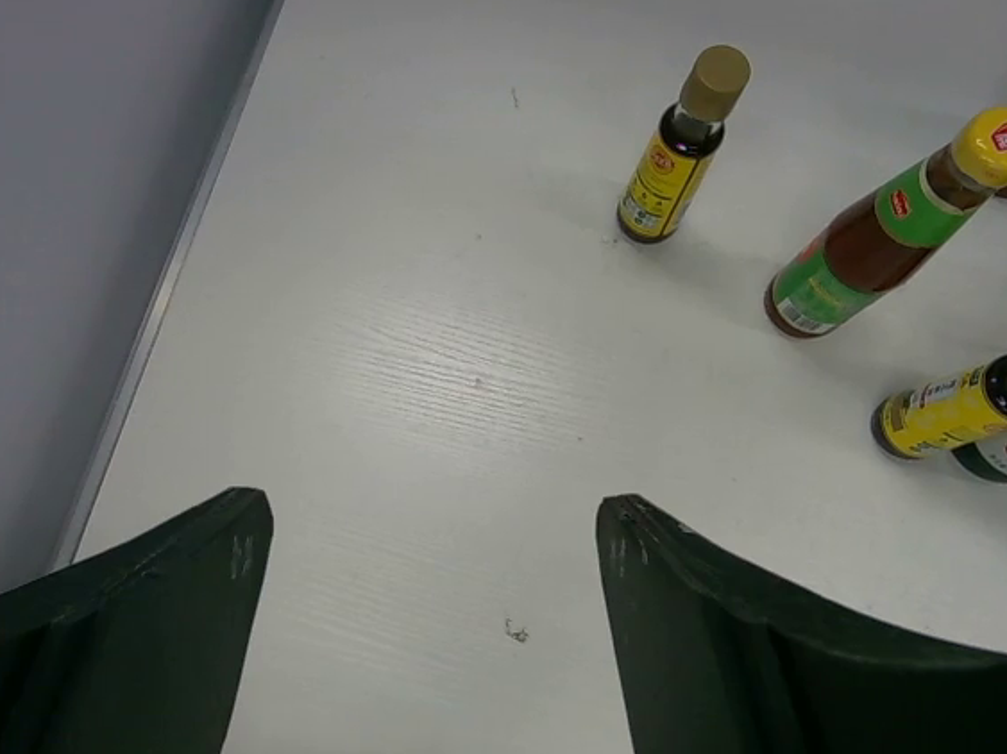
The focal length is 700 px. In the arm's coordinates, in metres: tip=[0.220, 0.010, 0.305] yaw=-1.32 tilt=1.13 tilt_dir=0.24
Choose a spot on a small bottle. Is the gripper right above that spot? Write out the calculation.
Small bottle: pixel (684, 145)
Going straight down, the gripper lands at: (444, 569)
Error right in the image ≈ 0.132 m
Error up in the image ≈ 0.225 m
Image right, in the arm's axes = (cos(yaw), sin(yaw)) = (cos(-1.32), sin(-1.32)) = (0.248, -0.969)
Image up, in the arm's axes = (-sin(yaw), cos(yaw)) = (0.969, 0.248)
Move = error right × image right + error up × image up = 0.132 × (0.248, -0.969) + 0.225 × (0.969, 0.248) = (0.251, -0.072) m
Goal = tip + move = (0.220, 0.010) + (0.251, -0.072) = (0.471, -0.062) m
Distance to move = √(0.251² + (-0.072)²) = 0.261 m
Lined up (within 0.02 m)? 0.261 ≥ 0.02, so no
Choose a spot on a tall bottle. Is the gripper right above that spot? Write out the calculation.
Tall bottle: pixel (875, 245)
Going straight down, the gripper lands at: (444, 569)
Error right in the image ≈ 0.224 m
Error up in the image ≈ 0.160 m
Image right, in the arm's axes = (cos(yaw), sin(yaw)) = (cos(-1.32), sin(-1.32)) = (0.248, -0.969)
Image up, in the arm's axes = (-sin(yaw), cos(yaw)) = (0.969, 0.248)
Move = error right × image right + error up × image up = 0.224 × (0.248, -0.969) + 0.160 × (0.969, 0.248) = (0.211, -0.177) m
Goal = tip + move = (0.220, 0.010) + (0.211, -0.177) = (0.431, -0.167) m
Distance to move = √(0.211² + (-0.177)²) = 0.275 m
Lined up (within 0.02 m)? 0.275 ≥ 0.02, so no
